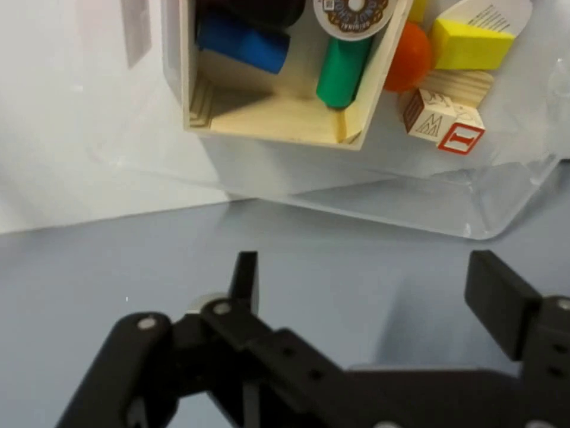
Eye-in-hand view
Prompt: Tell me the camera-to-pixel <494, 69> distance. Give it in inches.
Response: It's about 14.3 in away.

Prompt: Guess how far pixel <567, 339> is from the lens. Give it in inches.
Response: Somewhere near 3.8 in.

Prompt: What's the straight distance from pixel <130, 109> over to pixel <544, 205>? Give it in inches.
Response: My estimate is 15.5 in.

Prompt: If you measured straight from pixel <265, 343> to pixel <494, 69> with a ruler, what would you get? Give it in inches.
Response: Just about 14.0 in.

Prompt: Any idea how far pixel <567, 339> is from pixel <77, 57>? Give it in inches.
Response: It's about 16.6 in.

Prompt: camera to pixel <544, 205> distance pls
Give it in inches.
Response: Roughly 15.5 in.

